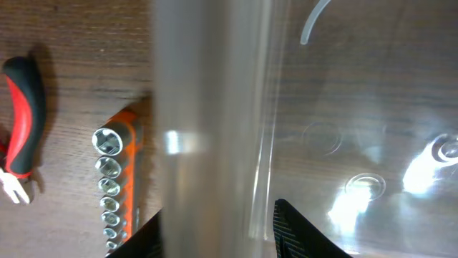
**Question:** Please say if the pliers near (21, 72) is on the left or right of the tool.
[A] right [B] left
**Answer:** B

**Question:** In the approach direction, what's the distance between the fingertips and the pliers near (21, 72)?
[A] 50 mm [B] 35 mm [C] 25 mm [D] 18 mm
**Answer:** A

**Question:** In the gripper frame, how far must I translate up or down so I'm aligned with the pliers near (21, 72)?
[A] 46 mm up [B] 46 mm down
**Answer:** A

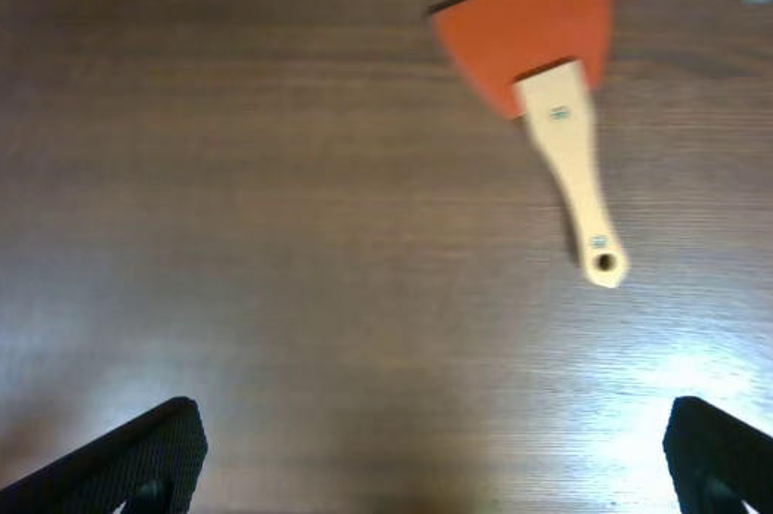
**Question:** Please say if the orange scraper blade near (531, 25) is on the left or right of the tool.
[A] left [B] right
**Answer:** B

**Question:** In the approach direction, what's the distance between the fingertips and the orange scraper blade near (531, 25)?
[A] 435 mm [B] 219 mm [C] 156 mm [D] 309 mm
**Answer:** B

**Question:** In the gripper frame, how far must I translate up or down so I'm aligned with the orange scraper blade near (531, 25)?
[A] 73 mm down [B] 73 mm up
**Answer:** B

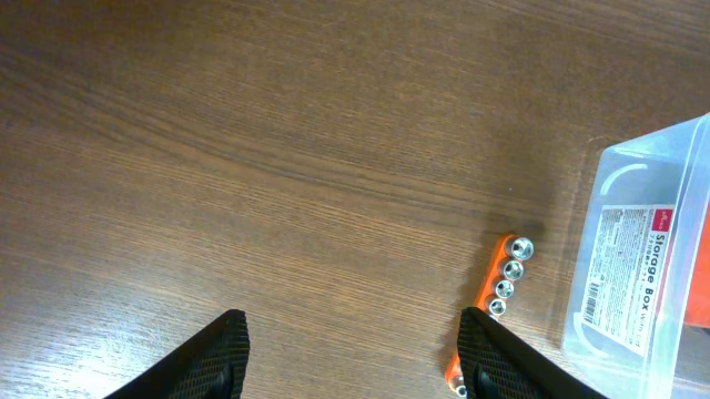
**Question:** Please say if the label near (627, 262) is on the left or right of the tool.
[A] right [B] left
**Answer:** A

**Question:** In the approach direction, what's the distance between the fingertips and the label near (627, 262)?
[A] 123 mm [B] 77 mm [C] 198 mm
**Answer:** A

